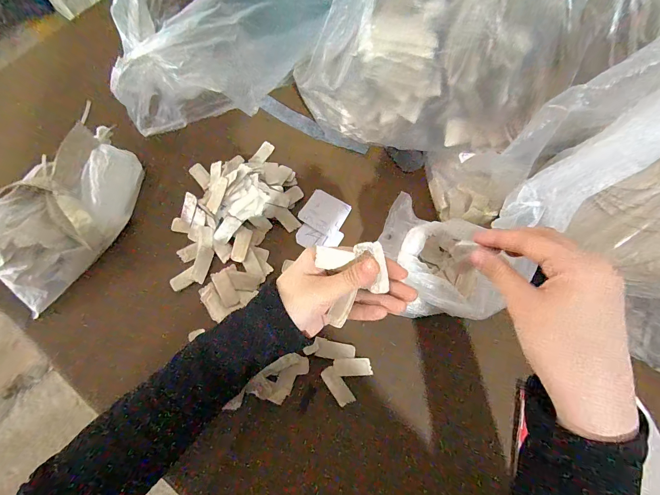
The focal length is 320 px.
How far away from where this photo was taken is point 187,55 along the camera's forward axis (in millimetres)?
297

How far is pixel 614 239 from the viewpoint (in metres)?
0.26

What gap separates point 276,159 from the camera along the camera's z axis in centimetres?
42.2

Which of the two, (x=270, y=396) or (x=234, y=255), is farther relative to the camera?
(x=234, y=255)

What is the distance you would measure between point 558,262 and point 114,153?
0.45 m

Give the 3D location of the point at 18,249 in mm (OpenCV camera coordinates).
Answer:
(-327, 2, 333)

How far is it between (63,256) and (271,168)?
252 millimetres

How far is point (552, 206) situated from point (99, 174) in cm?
46.2

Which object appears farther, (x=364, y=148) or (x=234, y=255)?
(x=364, y=148)

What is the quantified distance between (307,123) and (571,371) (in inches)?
15.06

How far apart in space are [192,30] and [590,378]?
15.83 inches

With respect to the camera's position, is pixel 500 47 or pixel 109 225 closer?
pixel 500 47

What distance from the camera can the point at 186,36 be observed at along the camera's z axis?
0.953 ft

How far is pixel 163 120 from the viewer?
41.3cm

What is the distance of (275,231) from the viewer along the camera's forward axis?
386mm

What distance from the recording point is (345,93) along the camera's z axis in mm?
358

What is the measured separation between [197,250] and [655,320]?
1.567ft

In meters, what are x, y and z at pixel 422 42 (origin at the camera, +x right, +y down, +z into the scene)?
(0.085, -0.188, 0.290)

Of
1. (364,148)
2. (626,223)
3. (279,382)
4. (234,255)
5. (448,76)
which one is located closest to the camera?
(626,223)

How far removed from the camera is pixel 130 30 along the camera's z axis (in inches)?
14.17

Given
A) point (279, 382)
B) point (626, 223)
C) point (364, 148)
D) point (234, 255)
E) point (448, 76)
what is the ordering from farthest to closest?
point (364, 148) > point (234, 255) > point (279, 382) > point (448, 76) > point (626, 223)

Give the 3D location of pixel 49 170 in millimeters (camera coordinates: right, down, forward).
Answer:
(-321, -88, 362)

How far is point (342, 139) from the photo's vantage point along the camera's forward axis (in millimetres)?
411
